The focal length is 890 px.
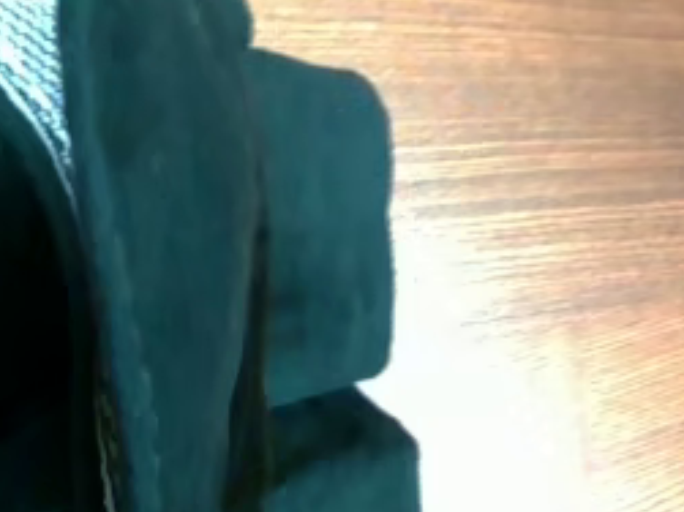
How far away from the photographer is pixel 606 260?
37.8cm

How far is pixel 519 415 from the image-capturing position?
331 mm

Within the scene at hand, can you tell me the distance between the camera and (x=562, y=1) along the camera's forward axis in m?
0.385

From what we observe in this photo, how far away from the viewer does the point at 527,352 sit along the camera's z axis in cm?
33.8

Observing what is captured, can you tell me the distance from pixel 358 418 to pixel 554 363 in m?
0.099

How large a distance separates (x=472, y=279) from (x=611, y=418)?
88 millimetres

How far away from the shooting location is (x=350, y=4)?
0.305 m

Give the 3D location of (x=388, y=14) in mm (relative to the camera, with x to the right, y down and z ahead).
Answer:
(15, -84, 317)

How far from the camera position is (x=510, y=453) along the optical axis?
325mm

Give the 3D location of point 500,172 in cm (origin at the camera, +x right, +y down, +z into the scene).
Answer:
(5.6, -3.0, 34.3)

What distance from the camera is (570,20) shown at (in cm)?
38.6

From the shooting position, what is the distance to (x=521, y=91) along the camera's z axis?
1.178 ft

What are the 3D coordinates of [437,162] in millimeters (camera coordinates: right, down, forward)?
(31, -33, 321)

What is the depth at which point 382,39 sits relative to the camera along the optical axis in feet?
1.027
